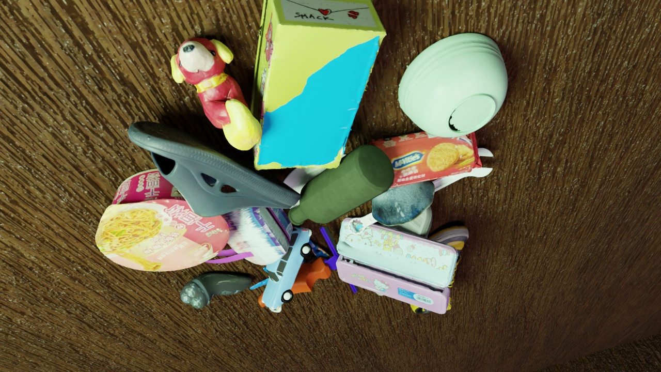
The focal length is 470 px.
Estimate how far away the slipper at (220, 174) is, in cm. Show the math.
Opposite edges: (129, 126), (288, 209)
Physical span parallel to the image plane ≈ 23.4 cm
Span in the image = √((288 − 129)² + (209 − 126)²) = 179 px
Distance from the camera = focal length × physical span / span in the image = 470 × 23.4 / 179 = 61.4 cm
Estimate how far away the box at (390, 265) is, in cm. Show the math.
Opposite edges: (337, 243), (452, 283)
Physical span parallel to the image plane ≈ 21.7 cm
Span in the image = √((452 − 337)² + (283 − 243)²) = 122 px
Distance from the camera = focal length × physical span / span in the image = 470 × 21.7 / 122 = 83.6 cm
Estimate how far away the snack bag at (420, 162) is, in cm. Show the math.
Opposite edges: (371, 142), (484, 155)
Physical span parallel to the image plane ≈ 17.4 cm
Span in the image = √((484 − 371)² + (155 − 142)²) = 114 px
Distance from the camera = focal length × physical span / span in the image = 470 × 17.4 / 114 = 71.7 cm
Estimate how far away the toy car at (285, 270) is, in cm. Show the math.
Opposite edges: (304, 228), (271, 310)
Physical span parallel to the image plane ≈ 15.5 cm
Span in the image = √((304 − 271)² + (310 − 228)²) = 88 px
Distance from the camera = focal length × physical span / span in the image = 470 × 15.5 / 88 = 82.8 cm
